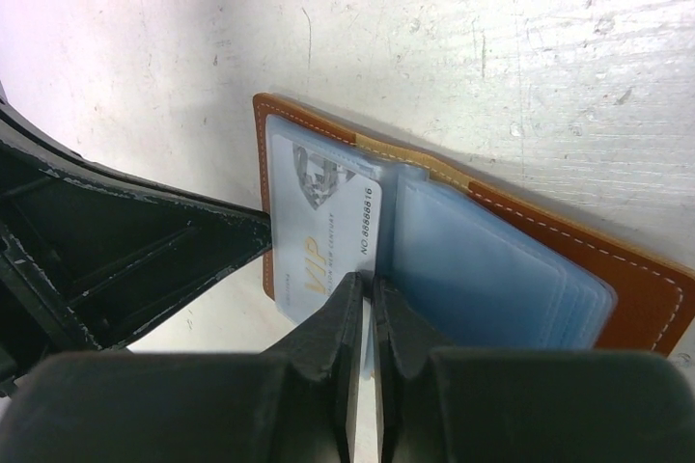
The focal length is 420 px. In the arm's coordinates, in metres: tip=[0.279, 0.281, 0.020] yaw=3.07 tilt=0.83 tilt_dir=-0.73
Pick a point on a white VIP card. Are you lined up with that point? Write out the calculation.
White VIP card: pixel (325, 198)
Where the gripper would land if it went straight down: (389, 268)
Error right in the picture ≈ -0.020 m
Error up in the picture ≈ 0.027 m
Picture right, in the arm's axes = (cos(yaw), sin(yaw)) = (cos(3.07), sin(3.07)) = (-0.997, 0.072)
Picture up, in the arm's axes = (-sin(yaw), cos(yaw)) = (-0.072, -0.997)
Move = error right * picture right + error up * picture up = -0.020 * (-0.997, 0.072) + 0.027 * (-0.072, -0.997) = (0.018, -0.028) m
Goal = tip + move = (0.279, 0.281) + (0.018, -0.028) = (0.297, 0.253) m
Distance to move = sqrt(0.018^2 + (-0.028)^2) = 0.033 m
Lined up (within 0.02 m)? 0.033 >= 0.02, so no
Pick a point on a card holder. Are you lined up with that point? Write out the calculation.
Card holder: pixel (658, 288)
Where the gripper would land if it went straight down: (389, 268)
Error right in the picture ≈ 0.083 m
Error up in the picture ≈ 0.026 m (measured in the arm's xy plane; from this camera angle, the point appears below the landing spot)
Picture right, in the arm's axes = (cos(yaw), sin(yaw)) = (cos(3.07), sin(3.07)) = (-0.997, 0.072)
Picture up, in the arm's axes = (-sin(yaw), cos(yaw)) = (-0.072, -0.997)
Move = error right * picture right + error up * picture up = 0.083 * (-0.997, 0.072) + 0.026 * (-0.072, -0.997) = (-0.085, -0.020) m
Goal = tip + move = (0.279, 0.281) + (-0.085, -0.020) = (0.194, 0.261) m
Distance to move = sqrt((-0.085)^2 + (-0.020)^2) = 0.087 m
Lined up (within 0.02 m)? 0.087 >= 0.02, so no
